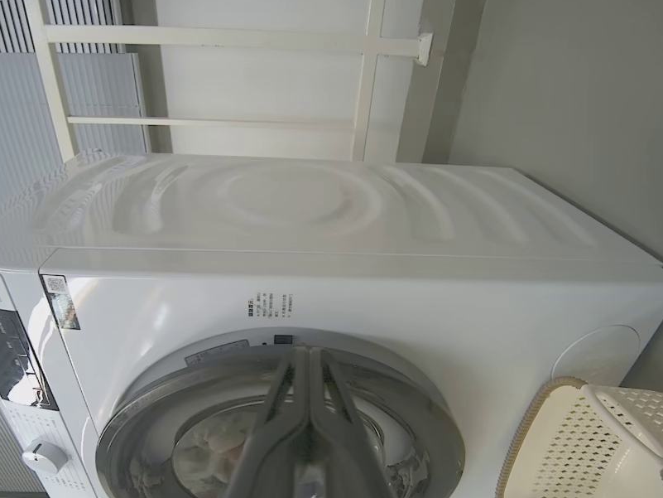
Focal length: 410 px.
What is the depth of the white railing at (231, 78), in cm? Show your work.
Physical size ≈ 80.3 cm
Opposite edges: (41, 78), (374, 78)
Size in pixels = 374 - 41 = 333 px
Depth = focal length · physical size / size in pixels = 410 · 80.3 / 333 = 98.9 cm
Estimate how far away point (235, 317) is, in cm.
39.5
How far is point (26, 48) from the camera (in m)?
1.002
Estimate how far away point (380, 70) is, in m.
1.089
